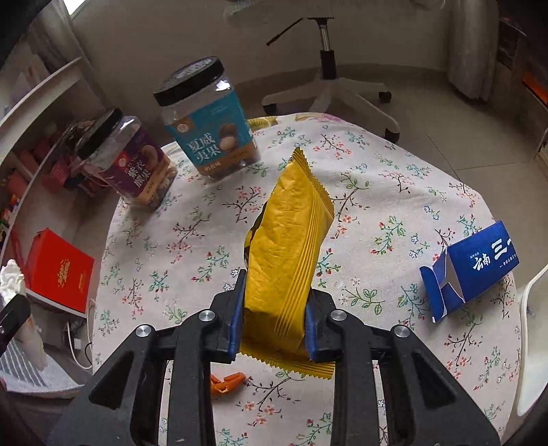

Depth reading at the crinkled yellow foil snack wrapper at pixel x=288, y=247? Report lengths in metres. approx. 0.100 metres
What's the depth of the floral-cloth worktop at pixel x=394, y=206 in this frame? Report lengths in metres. approx. 0.218 metres
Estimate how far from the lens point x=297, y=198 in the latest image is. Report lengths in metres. approx. 0.107 metres
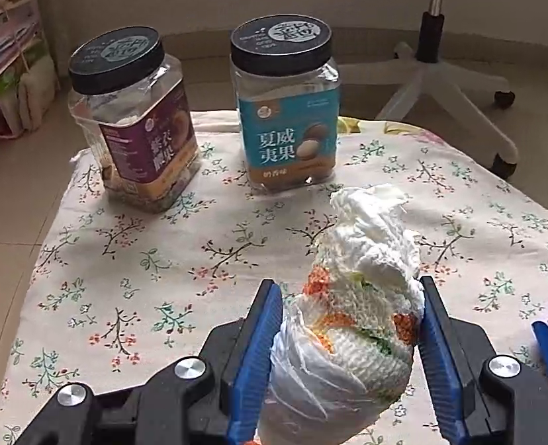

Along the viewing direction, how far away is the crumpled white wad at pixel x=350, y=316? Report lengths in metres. approx. 0.102 metres
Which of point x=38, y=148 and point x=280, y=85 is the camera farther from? point x=38, y=148
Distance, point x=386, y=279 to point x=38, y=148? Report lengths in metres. approx. 1.140 metres
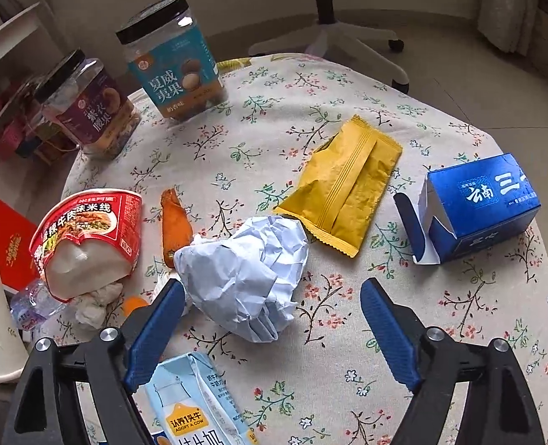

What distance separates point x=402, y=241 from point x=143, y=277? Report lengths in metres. approx. 0.232 metres
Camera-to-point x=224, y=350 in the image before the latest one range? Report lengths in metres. approx. 0.092 metres
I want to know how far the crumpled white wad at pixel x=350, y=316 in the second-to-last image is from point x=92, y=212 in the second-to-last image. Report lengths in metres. approx. 0.396 metres
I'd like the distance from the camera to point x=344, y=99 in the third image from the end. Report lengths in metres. approx. 0.623 metres
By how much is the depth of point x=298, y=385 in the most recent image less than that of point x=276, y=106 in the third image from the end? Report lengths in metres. 0.688 metres
